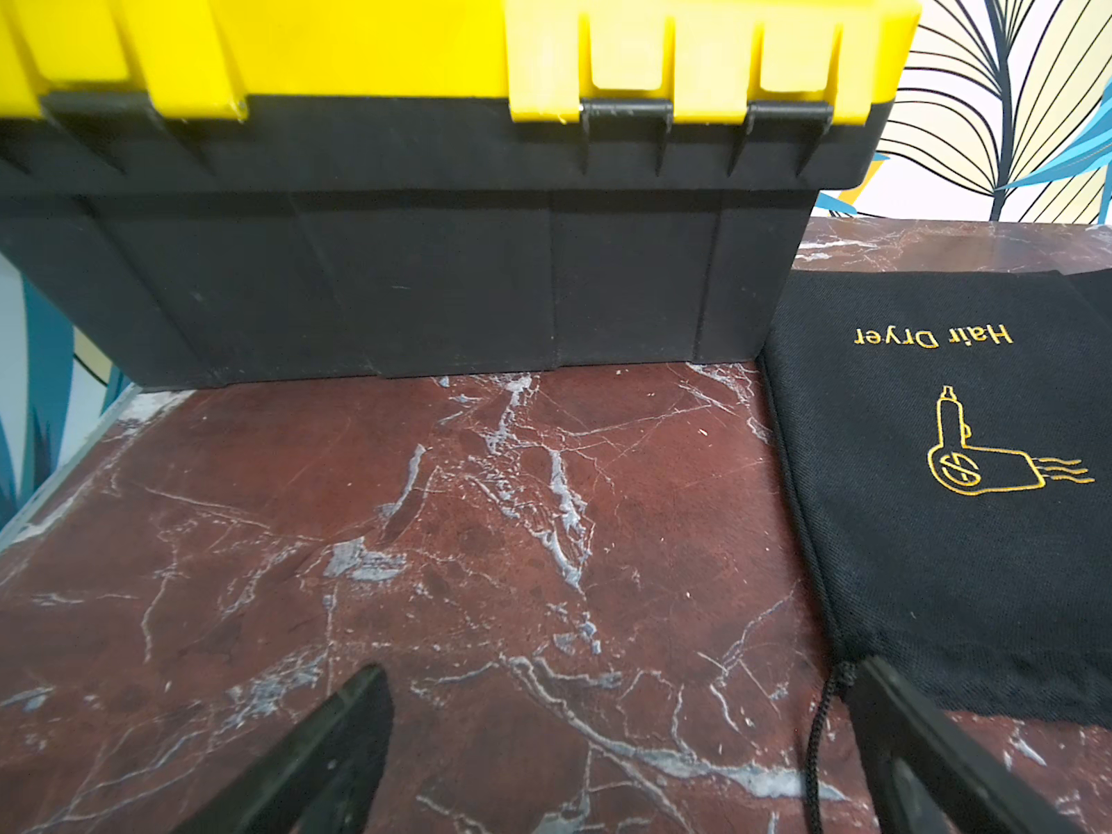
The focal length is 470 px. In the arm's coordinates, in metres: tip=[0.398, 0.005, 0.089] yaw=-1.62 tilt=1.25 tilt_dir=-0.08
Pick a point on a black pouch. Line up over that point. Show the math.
Black pouch: at (1036, 432)
Where the gripper would land: (604, 763)
Offset right in the image: about 0.220 m
Offset up in the image: about 0.131 m
Image right, in the arm's axes = (cos(yaw), sin(yaw)) = (cos(-1.62), sin(-1.62)) = (-0.049, -0.999)
Image up, in the arm's axes = (-sin(yaw), cos(yaw)) = (0.999, -0.049)
Move = offset right * image right + offset up * image up = 0.220 * (-0.049, -0.999) + 0.131 * (0.999, -0.049) = (0.120, -0.226) m
New position = tip + move = (0.398, 0.005) + (0.120, -0.226) = (0.518, -0.221) m
Length of the move = sqrt(0.120^2 + (-0.226)^2) = 0.256 m
Lined up before moving (within 0.02 m)? 0.256 >= 0.02, so no
